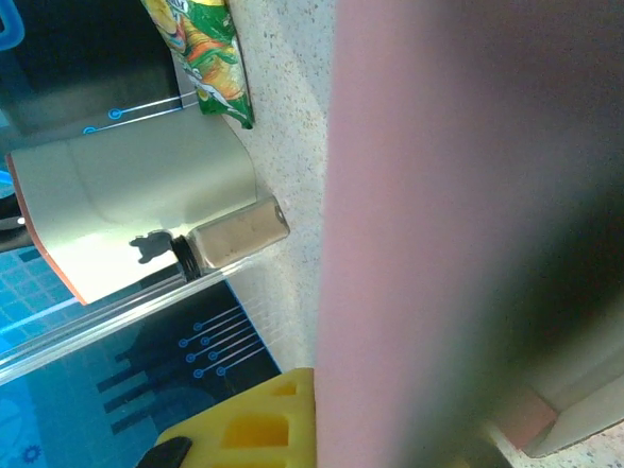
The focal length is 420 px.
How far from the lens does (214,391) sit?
78.3cm

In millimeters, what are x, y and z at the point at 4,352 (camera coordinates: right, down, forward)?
(-569, 221, 767)

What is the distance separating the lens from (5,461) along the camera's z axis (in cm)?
69.3

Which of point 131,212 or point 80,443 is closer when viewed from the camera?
point 131,212

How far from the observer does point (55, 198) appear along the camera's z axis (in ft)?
1.165

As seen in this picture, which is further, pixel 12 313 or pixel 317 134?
pixel 12 313

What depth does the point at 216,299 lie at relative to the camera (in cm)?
90.5

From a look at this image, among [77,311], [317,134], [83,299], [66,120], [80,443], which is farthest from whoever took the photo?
[77,311]

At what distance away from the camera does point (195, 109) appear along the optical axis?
45.2 centimetres

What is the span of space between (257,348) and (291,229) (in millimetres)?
510

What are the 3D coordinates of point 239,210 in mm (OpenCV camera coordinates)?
(-67, -22, 390)

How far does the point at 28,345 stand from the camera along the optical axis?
780 mm

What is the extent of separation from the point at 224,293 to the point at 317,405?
0.870 metres

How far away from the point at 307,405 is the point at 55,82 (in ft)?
1.895

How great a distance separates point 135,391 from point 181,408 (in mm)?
95

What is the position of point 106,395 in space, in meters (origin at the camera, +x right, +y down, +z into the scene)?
(-0.380, 0.300, 0.766)

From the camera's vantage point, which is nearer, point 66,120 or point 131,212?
point 131,212

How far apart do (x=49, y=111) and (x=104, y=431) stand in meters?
0.544

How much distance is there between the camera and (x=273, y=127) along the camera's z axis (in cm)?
33.9

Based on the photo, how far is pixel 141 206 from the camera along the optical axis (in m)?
0.377

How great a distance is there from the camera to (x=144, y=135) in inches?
16.41

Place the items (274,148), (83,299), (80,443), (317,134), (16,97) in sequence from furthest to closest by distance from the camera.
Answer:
(80,443), (16,97), (83,299), (274,148), (317,134)

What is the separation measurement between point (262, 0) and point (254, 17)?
0.020 m
